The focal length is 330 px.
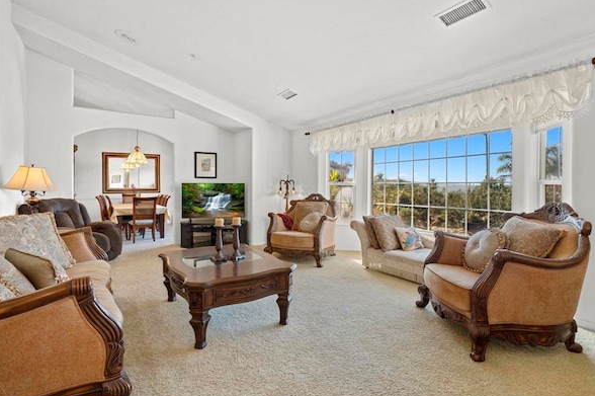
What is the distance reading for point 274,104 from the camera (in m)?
5.31

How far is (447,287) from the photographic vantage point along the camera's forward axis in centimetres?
239

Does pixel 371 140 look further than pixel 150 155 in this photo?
No

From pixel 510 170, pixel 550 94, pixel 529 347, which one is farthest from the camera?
pixel 510 170

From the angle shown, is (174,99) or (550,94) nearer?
(550,94)

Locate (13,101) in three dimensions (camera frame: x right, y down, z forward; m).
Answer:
(-3.50, -1.19, 4.13)

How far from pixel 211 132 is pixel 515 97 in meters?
5.09

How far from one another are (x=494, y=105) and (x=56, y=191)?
241 inches

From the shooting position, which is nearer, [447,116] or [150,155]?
[447,116]

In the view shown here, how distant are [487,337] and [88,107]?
6.61 metres

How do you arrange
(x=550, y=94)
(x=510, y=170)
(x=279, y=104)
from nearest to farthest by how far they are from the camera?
(x=550, y=94) → (x=510, y=170) → (x=279, y=104)

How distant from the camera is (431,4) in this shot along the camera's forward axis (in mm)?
2512

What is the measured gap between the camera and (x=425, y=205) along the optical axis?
4.33m

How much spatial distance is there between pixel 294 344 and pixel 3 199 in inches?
146

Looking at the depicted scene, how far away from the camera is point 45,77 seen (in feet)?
16.8

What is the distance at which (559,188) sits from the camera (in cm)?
292

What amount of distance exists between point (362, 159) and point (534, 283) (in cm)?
345

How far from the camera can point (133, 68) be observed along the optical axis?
4.74 m

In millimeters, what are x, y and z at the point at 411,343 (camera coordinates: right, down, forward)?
(806, 1030, 2299)

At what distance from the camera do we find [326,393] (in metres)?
1.77

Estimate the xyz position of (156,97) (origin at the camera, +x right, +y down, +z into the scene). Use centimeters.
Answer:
(-241, -172, 566)

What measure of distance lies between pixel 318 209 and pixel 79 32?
402cm

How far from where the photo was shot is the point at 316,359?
2121 mm
